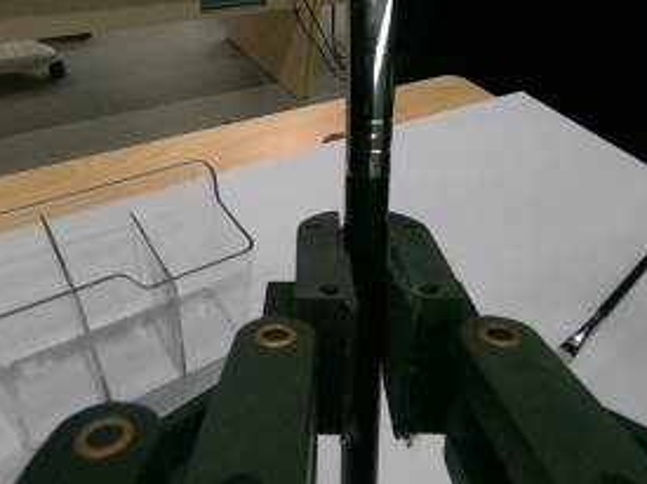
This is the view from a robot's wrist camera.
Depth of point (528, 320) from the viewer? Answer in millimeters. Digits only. 355
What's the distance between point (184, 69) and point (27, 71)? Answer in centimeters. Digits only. 52.9
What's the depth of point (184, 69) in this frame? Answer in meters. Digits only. 1.839
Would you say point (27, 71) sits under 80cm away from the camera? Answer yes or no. no
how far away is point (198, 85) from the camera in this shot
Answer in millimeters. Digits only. 1766
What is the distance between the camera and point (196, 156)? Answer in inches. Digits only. 18.7
